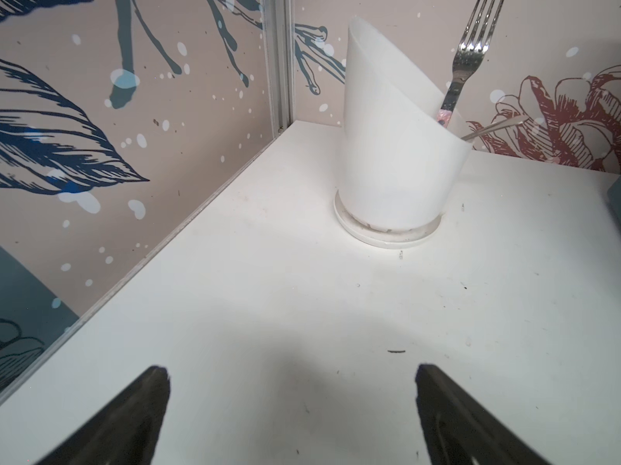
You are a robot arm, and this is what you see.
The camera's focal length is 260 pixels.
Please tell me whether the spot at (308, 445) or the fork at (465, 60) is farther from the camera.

The fork at (465, 60).

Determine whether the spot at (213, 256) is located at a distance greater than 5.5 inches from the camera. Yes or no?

Yes.

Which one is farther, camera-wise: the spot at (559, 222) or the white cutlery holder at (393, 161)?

The spot at (559, 222).

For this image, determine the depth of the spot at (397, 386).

Approximately 7.7 inches.

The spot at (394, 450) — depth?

Approximately 6.8 inches.

